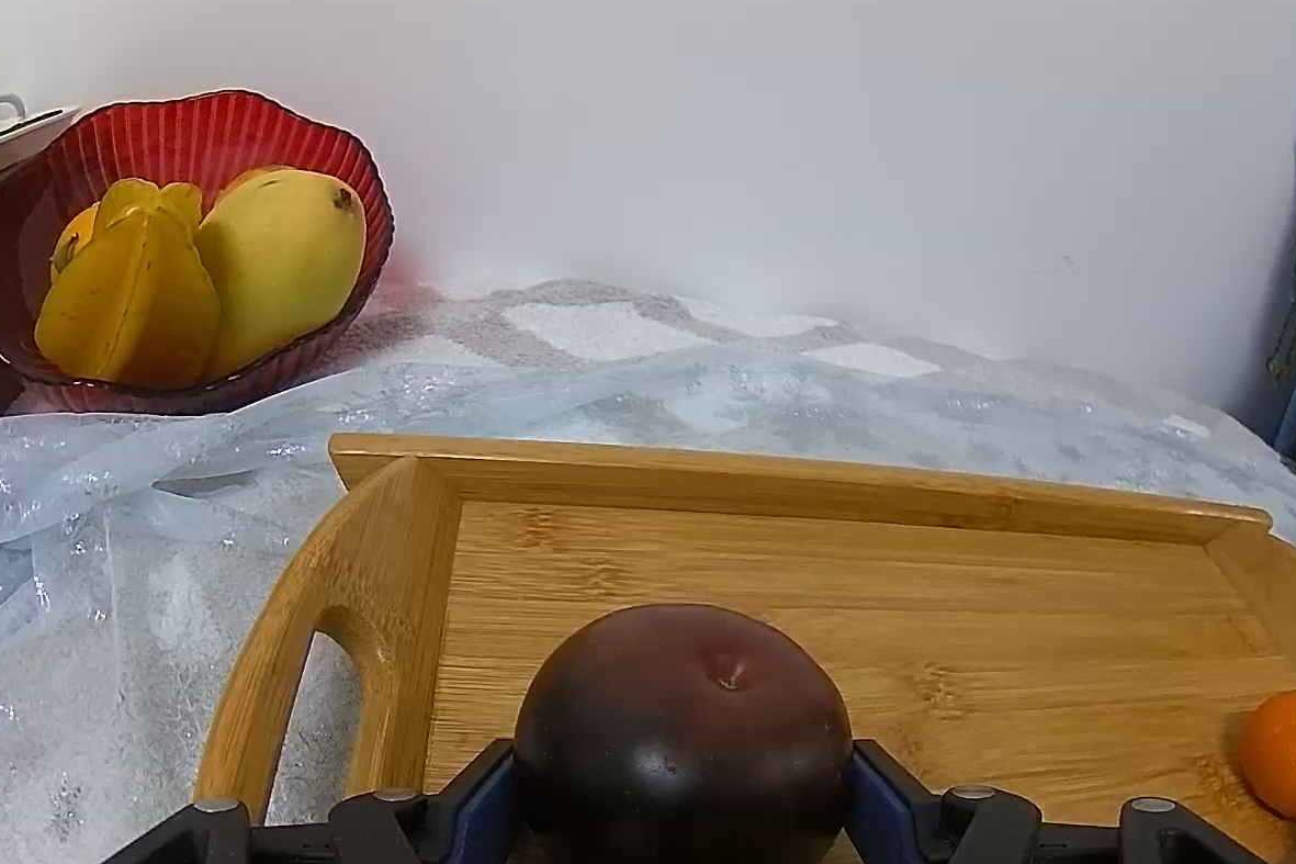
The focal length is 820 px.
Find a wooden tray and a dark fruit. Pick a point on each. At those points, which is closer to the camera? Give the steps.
Wooden tray: at (1074, 649), depth ≈ 23.8 cm
Dark fruit: at (684, 743), depth ≈ 12.3 cm
Compare the depths: 12.3 < 23.8
Answer: dark fruit
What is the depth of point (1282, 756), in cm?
18.1
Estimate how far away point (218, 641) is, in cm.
19.4
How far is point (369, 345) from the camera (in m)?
0.373
